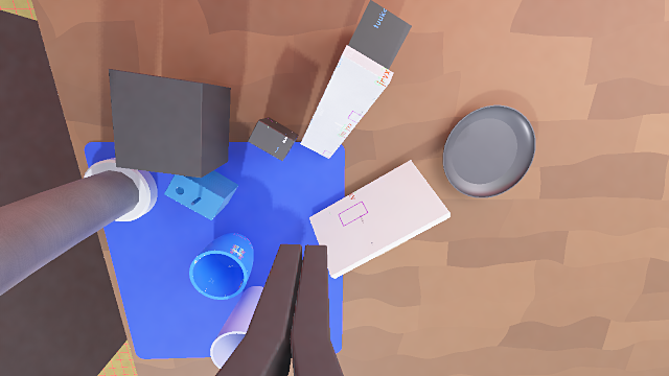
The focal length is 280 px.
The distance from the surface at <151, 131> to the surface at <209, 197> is 10 cm.
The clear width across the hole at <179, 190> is 1 cm.
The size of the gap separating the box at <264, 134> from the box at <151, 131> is 4 cm.
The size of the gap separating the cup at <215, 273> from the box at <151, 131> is 10 cm.
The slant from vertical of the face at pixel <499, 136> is 90 degrees.
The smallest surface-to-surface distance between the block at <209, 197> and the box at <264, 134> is 8 cm.
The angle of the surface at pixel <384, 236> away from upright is 39 degrees.
